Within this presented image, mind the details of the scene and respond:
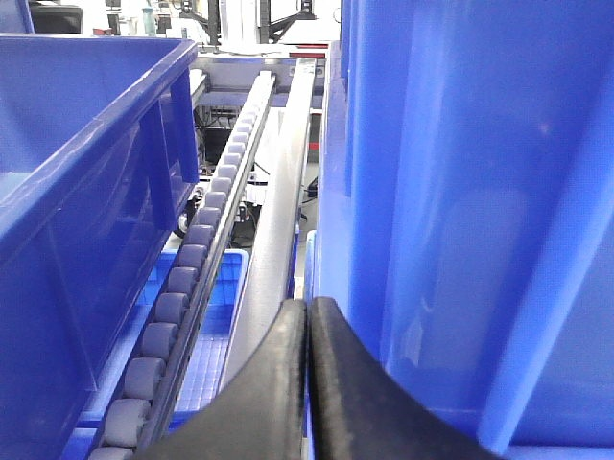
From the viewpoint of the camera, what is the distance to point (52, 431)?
0.285m

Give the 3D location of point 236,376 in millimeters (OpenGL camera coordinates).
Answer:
(-12, -28, -81)

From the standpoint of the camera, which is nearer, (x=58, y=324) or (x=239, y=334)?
(x=58, y=324)

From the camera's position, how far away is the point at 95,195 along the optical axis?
0.321 m

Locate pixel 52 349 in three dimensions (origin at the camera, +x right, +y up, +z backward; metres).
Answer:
(-0.150, -0.079, -0.280)

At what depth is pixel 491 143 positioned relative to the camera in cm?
11.7

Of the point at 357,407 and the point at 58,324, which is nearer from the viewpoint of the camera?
the point at 357,407

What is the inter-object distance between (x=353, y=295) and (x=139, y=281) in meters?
0.326

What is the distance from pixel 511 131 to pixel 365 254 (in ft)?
0.181

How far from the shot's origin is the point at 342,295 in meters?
0.164

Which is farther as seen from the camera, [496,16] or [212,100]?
[212,100]

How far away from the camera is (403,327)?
0.142 m

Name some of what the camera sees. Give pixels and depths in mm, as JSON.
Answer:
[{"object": "roller rail", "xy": [193, 259], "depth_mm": 405}, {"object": "blue tote wall", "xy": [461, 210], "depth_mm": 126}]

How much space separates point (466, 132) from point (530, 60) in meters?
0.020

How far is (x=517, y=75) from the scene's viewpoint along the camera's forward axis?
108 millimetres

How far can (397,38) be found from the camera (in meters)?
0.125

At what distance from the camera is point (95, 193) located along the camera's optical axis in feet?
1.052

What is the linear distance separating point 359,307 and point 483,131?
0.071 m
